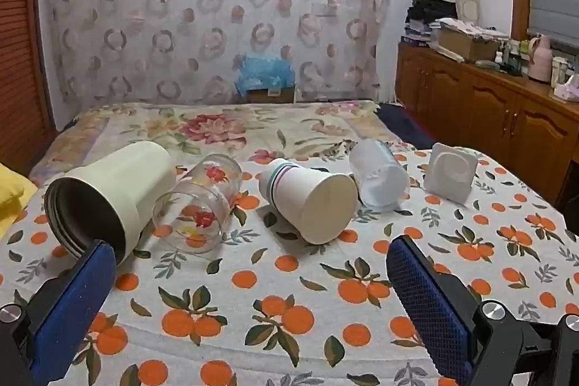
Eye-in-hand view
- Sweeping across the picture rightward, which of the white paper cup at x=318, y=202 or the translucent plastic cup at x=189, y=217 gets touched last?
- the white paper cup
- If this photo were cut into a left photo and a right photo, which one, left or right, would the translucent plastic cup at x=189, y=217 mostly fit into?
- left
